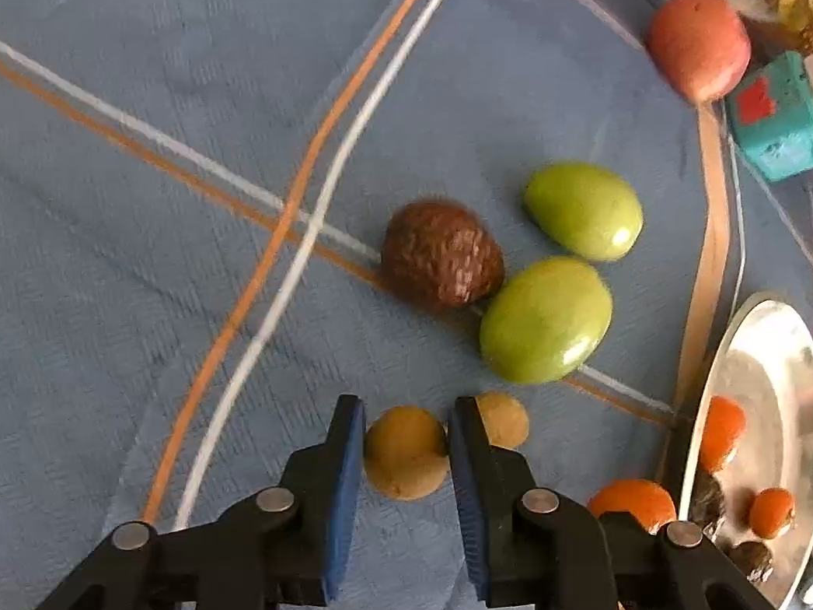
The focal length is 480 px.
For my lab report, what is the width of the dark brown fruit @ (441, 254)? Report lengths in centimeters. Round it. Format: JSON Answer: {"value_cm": 4}
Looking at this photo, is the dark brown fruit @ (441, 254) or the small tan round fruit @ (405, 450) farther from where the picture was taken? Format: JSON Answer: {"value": "dark brown fruit"}
